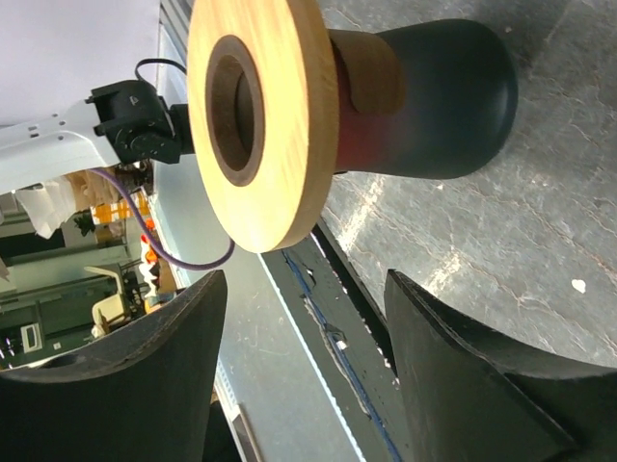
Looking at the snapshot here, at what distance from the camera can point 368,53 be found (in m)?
0.177

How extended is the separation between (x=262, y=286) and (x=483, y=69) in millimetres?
398

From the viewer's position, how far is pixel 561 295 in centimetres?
21.7

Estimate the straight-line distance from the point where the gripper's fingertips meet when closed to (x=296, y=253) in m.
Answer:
0.302

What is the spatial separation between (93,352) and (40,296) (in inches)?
263.15

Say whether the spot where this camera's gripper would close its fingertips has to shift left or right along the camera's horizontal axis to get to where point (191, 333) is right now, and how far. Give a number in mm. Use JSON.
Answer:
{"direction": "left", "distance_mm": 27}

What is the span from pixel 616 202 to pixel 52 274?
675.1cm

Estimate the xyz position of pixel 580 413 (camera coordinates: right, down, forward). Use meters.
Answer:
(0.030, 0.020, 0.046)

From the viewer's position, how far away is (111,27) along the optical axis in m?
0.688

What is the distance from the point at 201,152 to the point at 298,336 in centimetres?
31.6

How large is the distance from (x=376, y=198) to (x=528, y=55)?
0.483 feet

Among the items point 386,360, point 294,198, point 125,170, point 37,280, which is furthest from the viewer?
point 37,280

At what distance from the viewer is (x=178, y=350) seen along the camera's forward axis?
9.1 cm

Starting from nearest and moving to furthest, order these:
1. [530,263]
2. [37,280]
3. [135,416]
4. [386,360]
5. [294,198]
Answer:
[135,416] < [294,198] < [530,263] < [386,360] < [37,280]

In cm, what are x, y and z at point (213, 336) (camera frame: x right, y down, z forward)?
(-2.8, 3.2, 12.4)

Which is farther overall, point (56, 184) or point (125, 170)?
point (125, 170)

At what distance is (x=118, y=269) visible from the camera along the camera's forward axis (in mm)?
5970

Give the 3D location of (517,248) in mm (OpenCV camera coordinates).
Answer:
(118, 10, 233)

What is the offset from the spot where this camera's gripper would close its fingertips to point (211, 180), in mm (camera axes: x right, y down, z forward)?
(-49, -44, 65)

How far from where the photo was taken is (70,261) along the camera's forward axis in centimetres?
591.8

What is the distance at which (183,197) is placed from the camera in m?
0.794

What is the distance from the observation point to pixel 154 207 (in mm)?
1029

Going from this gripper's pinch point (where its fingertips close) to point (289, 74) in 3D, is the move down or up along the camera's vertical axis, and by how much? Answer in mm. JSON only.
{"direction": "up", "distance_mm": 68}

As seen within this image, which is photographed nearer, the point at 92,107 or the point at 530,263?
the point at 530,263

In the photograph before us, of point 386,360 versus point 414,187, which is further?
point 386,360

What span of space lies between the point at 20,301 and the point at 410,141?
6700mm

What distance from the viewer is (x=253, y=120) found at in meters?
0.183
